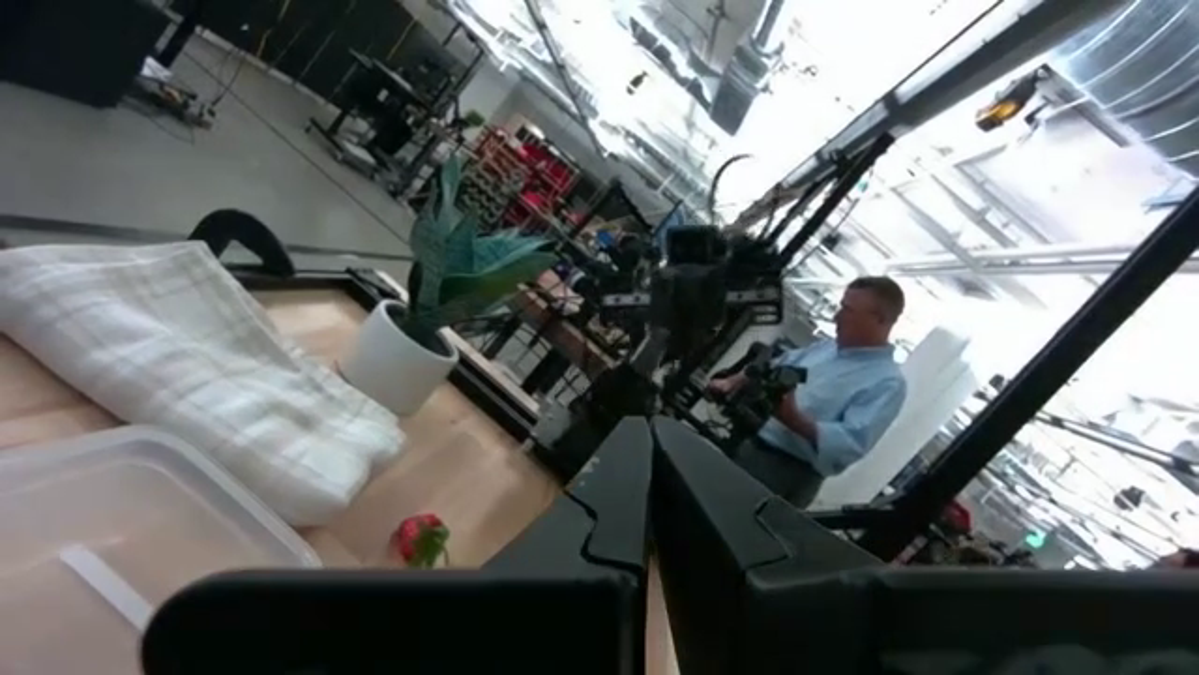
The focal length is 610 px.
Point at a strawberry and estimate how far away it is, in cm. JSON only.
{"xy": [422, 533], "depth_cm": 43.9}
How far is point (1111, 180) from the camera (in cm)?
299.2
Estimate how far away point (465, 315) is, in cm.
60.8
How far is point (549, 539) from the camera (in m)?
0.063
